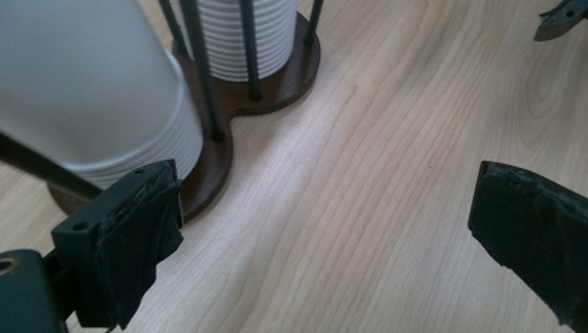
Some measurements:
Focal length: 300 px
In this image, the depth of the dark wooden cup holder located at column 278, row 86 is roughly 20.6 centimetres.
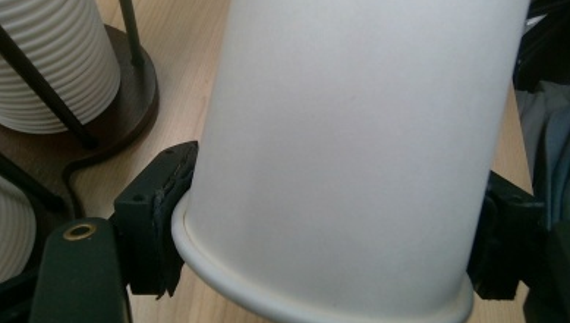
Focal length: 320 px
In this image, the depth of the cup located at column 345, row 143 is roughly 4.9 centimetres.
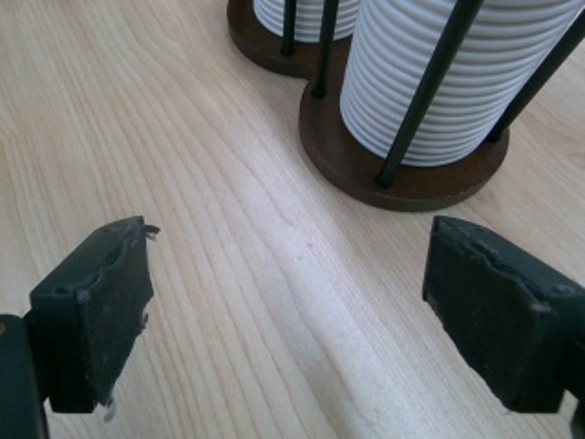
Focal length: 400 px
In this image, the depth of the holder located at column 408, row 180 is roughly 19.5 centimetres.
